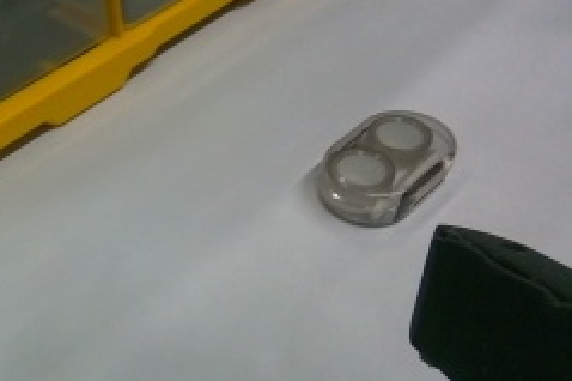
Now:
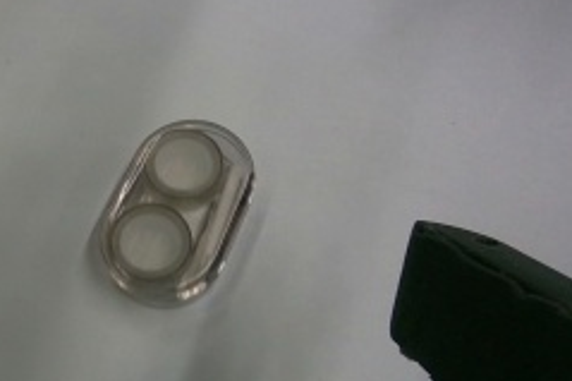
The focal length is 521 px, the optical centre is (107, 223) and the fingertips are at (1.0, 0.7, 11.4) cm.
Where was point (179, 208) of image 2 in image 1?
[389, 156]
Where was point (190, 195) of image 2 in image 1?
[399, 151]
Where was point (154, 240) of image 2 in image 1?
[364, 167]
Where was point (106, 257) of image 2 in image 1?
[324, 171]
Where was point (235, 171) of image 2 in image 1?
[440, 149]
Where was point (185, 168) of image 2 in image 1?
[400, 137]
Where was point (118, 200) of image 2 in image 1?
[344, 142]
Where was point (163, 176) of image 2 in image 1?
[382, 137]
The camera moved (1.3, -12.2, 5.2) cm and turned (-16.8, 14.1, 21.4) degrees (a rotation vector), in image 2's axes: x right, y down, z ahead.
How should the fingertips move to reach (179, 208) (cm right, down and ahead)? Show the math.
In image 1: (389, 156)
Lens distortion: small
Without the rotation = (389, 156) rotated by (16.8, -14.1, -21.4) degrees = (191, -74)
Shift in y = -74 - 208 = -282 px
Pixels from centre = -74 - 223 = -297 px
Depth = (focal length * move down - pixels from centre * move ahead) / shift = (521 * (-12.2) - (-297) * 5.2) / (-282) = (-6356.2 - (-1544.4)) / (-282) = -4811.8 / (-282) = 17.1 cm
Right of the camera = (x - centre x) * depth / focal length = (179 - 107) * 17.1 / 521 = 2.4 cm
Down from the camera = (y - centre y) * depth / focal length = (208 - 223) * 17.1 / 521 = -0.5 cm
Offset = (right, down, depth) - fingertips = (2.4, -0.5, 17.1) - (1.0, 0.7, 11.4) = (1.4, -1.2, 5.7) cm
Would the fingertips close on that exact spot? no
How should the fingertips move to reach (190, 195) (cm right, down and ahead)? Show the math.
In image 1: (399, 151)
Lens distortion: small
Without the rotation = (399, 151) rotated by (16.8, -14.1, -21.4) degrees = (199, -82)
Shift in y = -82 - 195 = -277 px
Pixels from centre = -82 - 223 = -305 px
Depth = (focal length * move down - pixels from centre * move ahead) / shift = (521 * (-12.2) - (-305) * 5.2) / (-277) = (-6356.2 - (-1586)) / (-277) = -4770.2 / (-277) = 17.2 cm
Right of the camera = (x - centre x) * depth / focal length = (190 - 107) * 17.2 / 521 = 2.7 cm
Down from the camera = (y - centre y) * depth / focal length = (195 - 223) * 17.2 / 521 = -0.9 cm
Offset = (right, down, depth) - fingertips = (2.7, -0.9, 17.2) - (1.0, 0.7, 11.4) = (1.7, -1.6, 5.8) cm
Would the fingertips close on that exact spot? no
